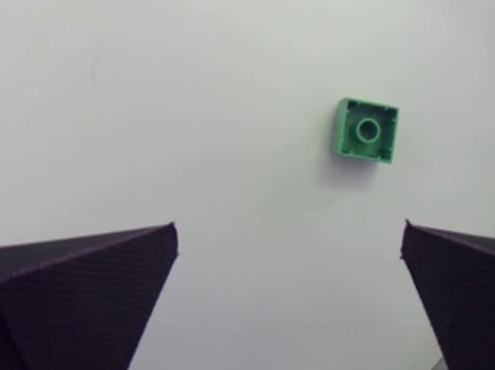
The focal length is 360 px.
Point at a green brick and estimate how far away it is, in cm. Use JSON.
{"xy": [364, 119], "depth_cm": 19.1}
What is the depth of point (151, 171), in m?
0.205
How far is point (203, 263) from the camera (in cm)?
20.7
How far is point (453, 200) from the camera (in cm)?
22.0
